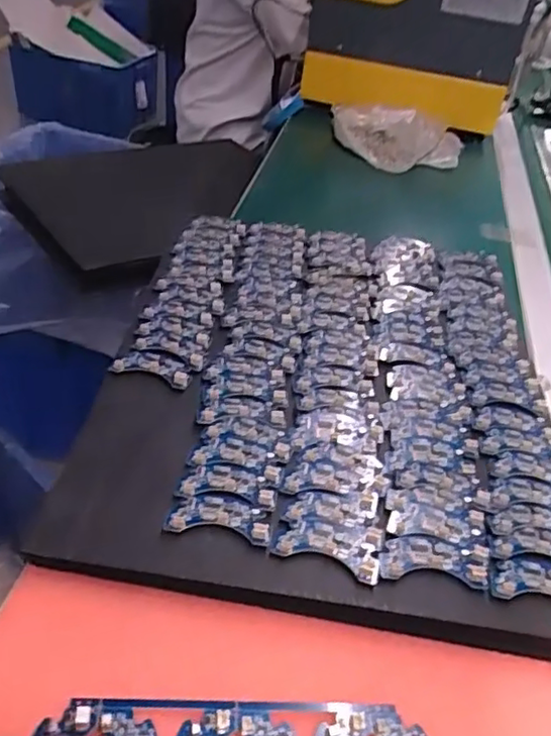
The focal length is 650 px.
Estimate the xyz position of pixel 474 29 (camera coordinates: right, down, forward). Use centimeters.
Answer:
(31.2, -52.8, 107.2)

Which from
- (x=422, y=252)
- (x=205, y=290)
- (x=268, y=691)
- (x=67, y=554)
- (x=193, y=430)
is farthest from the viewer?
(x=422, y=252)

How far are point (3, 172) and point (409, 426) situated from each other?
1.042 meters

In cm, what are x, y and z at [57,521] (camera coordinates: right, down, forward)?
(-13.4, 9.4, 39.3)

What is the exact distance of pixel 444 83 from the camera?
1.135 meters

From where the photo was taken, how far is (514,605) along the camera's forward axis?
389 mm

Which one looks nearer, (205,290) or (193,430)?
(193,430)

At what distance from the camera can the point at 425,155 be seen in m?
1.041

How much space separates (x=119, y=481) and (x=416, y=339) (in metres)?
0.313

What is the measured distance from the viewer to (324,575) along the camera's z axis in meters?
0.389

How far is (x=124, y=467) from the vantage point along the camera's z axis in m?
0.437

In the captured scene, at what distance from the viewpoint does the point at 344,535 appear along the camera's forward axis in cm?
40.9

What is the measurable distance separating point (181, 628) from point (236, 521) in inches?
2.85

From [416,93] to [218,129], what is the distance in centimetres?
61.5

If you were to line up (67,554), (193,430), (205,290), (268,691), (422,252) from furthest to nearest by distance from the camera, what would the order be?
(422,252)
(205,290)
(193,430)
(67,554)
(268,691)

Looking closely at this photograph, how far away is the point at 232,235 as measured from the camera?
722 mm

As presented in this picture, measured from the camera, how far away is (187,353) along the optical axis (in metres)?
0.549

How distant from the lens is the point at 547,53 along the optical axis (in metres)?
1.638

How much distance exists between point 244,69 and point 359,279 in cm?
110.7

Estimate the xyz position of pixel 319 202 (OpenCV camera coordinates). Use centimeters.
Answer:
(6.9, -26.1, 106.2)

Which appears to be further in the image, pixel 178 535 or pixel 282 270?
pixel 282 270

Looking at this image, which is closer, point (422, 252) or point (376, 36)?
point (422, 252)

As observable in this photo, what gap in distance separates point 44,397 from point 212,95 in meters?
0.856
